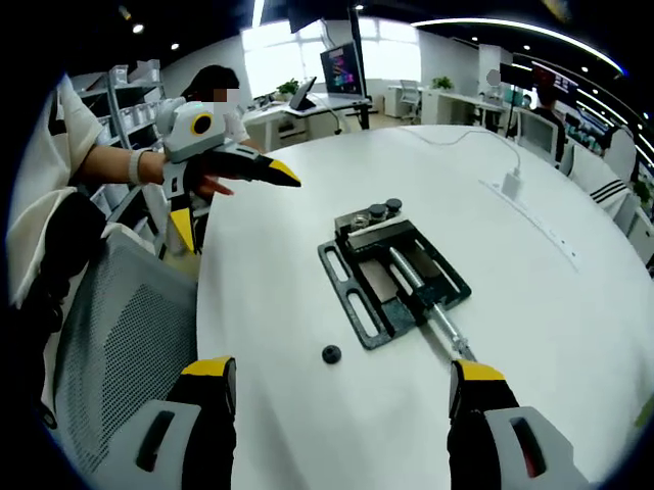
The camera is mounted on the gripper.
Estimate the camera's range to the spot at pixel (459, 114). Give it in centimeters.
about 275.8 cm
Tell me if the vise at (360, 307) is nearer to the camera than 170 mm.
no
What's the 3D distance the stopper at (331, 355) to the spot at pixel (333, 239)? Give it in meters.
about 0.164 m
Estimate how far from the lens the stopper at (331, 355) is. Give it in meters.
about 0.180 m
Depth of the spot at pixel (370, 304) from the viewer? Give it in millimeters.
about 216 mm
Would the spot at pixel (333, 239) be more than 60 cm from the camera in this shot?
no
